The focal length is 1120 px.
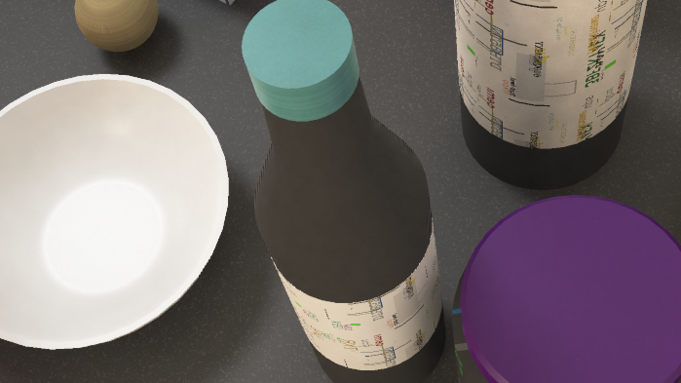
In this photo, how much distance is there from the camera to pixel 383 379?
0.468 metres

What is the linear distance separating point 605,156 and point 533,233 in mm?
135

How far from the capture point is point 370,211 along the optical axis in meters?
0.353

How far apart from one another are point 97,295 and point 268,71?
0.857 ft

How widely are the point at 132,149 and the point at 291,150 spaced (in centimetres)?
24.5

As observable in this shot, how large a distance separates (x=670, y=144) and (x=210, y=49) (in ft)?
0.774

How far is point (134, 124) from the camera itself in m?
0.550

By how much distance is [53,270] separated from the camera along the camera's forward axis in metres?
0.536

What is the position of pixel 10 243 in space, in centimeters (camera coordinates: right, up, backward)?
(-16.0, -2.5, -54.0)

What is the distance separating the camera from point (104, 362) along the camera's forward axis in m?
0.515

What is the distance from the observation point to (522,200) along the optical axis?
52.6cm

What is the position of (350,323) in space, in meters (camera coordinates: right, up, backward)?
(0.004, -0.048, -0.407)

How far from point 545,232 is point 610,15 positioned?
8.4cm

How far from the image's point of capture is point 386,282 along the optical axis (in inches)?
15.03

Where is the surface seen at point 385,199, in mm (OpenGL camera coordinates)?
(14, -2, -355)

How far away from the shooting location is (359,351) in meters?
0.435

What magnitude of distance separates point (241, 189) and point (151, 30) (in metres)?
0.101

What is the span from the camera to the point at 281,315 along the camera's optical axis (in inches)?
20.27
